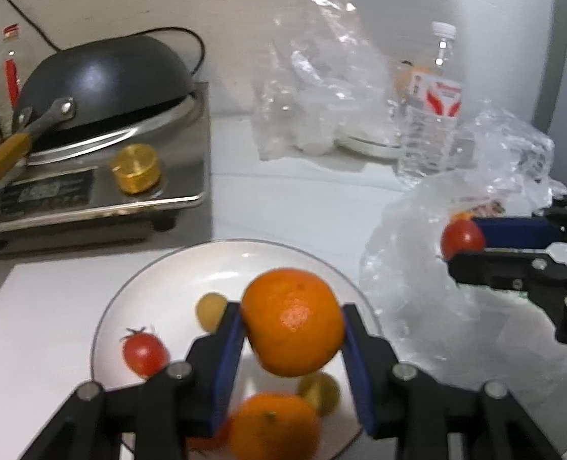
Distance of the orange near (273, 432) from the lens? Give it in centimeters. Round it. 11 cm.
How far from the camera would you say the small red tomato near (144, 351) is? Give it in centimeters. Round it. 16 cm.
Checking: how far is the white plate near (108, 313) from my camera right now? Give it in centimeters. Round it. 17 cm.
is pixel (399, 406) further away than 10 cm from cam No.
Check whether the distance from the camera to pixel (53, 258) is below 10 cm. No.
